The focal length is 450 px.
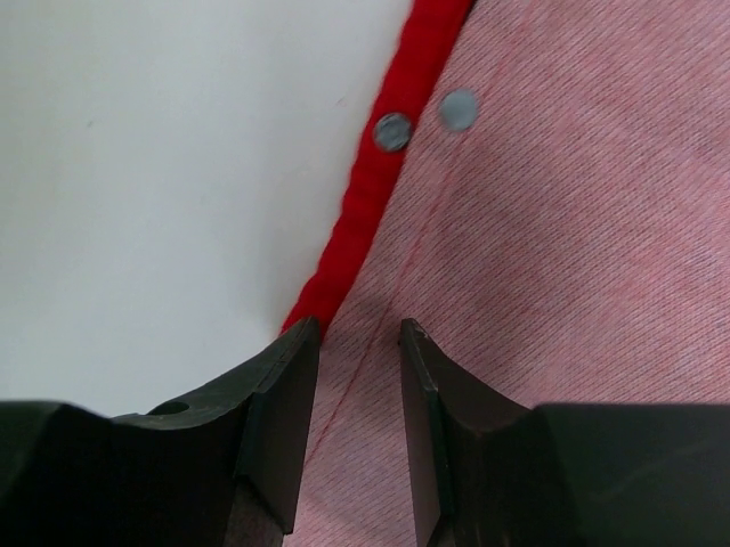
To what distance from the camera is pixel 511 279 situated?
0.142 m

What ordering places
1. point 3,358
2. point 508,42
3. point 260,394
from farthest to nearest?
1. point 3,358
2. point 508,42
3. point 260,394

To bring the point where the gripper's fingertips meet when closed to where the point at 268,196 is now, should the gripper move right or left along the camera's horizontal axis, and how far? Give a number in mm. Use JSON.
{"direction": "left", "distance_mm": 29}

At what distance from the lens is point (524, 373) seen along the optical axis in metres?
0.146

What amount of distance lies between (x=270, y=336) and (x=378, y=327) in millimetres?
39

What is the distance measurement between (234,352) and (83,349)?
0.059 m

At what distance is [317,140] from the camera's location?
14.3 cm

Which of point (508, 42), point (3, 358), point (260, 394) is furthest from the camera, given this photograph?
point (3, 358)

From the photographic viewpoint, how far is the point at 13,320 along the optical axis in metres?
0.166

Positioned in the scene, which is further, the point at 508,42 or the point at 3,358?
the point at 3,358

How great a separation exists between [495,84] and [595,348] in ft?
0.290

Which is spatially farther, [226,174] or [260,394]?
[226,174]

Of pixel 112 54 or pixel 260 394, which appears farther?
pixel 112 54

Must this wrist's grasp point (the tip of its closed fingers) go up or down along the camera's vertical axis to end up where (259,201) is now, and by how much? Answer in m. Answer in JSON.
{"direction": "up", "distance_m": 0.042}

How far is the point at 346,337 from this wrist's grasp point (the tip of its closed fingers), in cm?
0.5

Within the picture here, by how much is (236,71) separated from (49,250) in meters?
0.094

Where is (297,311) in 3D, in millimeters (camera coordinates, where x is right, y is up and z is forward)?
(-26, -14, 147)

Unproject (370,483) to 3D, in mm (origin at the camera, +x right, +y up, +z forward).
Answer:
(-2, -76, 158)

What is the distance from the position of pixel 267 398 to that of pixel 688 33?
0.150 metres

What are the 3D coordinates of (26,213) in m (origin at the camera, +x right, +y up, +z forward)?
(-0.124, 0.020, 0.157)

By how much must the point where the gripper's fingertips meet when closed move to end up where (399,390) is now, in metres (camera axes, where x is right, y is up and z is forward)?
(0.014, -0.021, 0.002)

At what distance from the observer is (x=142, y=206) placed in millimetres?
153

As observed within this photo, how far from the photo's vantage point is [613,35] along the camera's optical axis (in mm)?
129

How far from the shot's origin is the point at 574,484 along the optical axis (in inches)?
1.20

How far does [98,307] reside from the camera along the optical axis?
0.530 feet

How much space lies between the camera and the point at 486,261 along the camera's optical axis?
14.1cm

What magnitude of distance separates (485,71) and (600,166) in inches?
1.78
